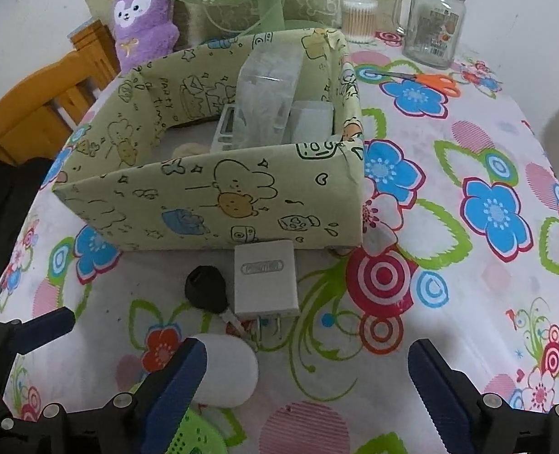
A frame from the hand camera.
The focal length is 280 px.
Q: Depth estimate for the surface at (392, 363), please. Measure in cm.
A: 15.3 centimeters
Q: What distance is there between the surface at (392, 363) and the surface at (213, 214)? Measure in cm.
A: 14.4 centimeters
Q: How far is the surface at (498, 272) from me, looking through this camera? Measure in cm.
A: 16.8 centimeters
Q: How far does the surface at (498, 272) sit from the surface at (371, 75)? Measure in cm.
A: 27.9 centimeters
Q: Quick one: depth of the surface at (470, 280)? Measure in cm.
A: 17.0 centimeters
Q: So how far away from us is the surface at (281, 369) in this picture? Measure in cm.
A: 16.3 centimeters
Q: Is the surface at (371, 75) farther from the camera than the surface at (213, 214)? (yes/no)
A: yes
